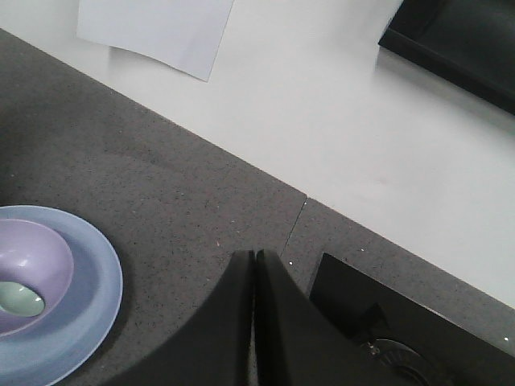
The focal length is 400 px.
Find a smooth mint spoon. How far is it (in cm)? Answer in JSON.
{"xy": [20, 301], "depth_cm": 43.0}
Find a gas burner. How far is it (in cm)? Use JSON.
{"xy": [394, 354], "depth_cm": 49.8}
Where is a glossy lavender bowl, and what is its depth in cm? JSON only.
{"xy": [36, 259], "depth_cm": 46.5}
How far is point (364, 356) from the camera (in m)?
0.07
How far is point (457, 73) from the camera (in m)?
0.46
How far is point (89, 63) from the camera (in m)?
0.69
